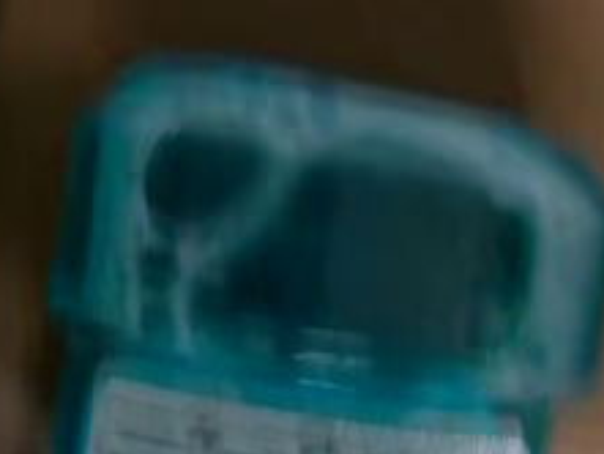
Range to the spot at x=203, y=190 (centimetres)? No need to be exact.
approx. 11 cm

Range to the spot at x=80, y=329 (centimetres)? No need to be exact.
approx. 11 cm

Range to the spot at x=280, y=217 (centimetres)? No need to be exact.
approx. 11 cm

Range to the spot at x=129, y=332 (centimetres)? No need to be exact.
approx. 11 cm

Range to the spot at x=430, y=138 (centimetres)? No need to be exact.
approx. 11 cm

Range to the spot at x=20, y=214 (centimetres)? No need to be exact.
approx. 14 cm

